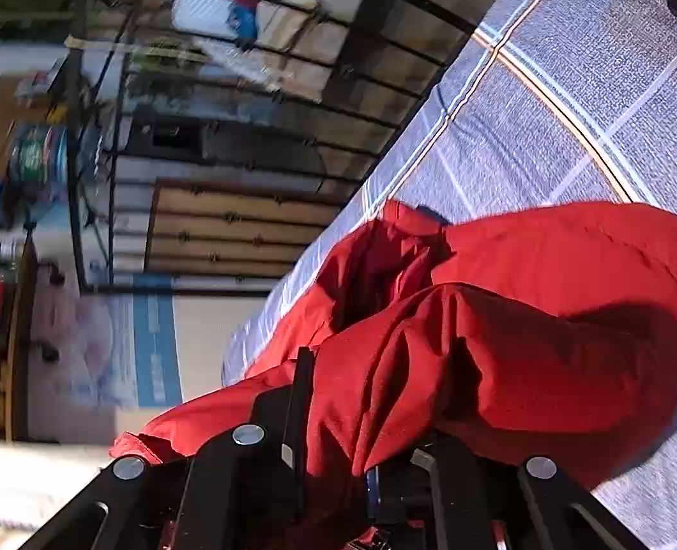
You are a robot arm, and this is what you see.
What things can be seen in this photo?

A red garment, a blue checked cloth, a black metal railing, a poster on the wall and the black gripper are in view.

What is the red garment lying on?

The red garment is lying on the blue checked cloth.

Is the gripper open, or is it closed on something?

Closed on some fabric

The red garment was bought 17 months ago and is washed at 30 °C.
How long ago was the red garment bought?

17 months ago

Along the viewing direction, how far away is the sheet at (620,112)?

0.22 m

